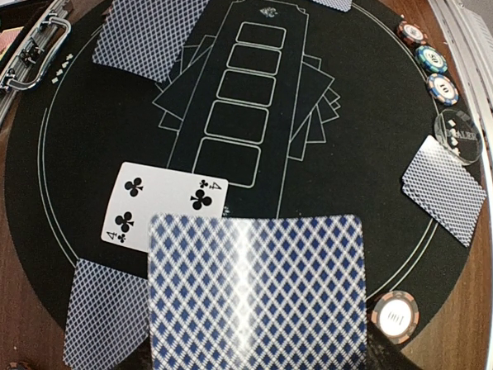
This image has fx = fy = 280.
1. Tell me how far the end effector's fingertips are from the face card at <146, 192>.
approx. 13.7cm
